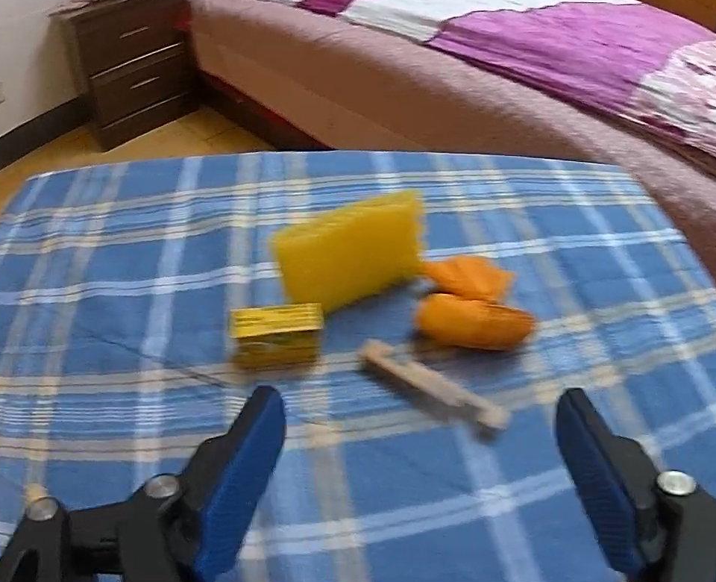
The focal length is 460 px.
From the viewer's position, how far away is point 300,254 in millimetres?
215

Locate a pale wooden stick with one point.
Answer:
(432, 389)

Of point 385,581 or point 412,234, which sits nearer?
point 385,581

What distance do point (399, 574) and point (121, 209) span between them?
0.297m

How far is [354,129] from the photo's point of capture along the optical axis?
3.318 feet

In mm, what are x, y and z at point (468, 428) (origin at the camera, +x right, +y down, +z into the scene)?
(50, 65, 204)

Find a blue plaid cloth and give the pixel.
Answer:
(357,527)

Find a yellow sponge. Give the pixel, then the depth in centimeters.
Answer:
[350,247], 22.3 centimeters

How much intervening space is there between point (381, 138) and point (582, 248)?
742 mm

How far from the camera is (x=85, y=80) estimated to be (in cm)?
122.5

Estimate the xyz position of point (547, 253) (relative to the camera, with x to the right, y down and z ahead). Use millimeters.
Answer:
(125, -25, 287)

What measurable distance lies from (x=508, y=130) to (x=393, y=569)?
0.722m

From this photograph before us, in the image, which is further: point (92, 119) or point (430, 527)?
point (92, 119)

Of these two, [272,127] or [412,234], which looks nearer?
[412,234]

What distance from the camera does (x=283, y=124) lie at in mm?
1259

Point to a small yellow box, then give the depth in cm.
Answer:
[279, 336], 21.0 cm

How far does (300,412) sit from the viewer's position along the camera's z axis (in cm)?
20.9

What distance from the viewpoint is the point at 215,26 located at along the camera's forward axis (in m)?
1.218

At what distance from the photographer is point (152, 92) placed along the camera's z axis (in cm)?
140.5

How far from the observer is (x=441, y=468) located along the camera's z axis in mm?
191

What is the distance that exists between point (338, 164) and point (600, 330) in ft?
0.738
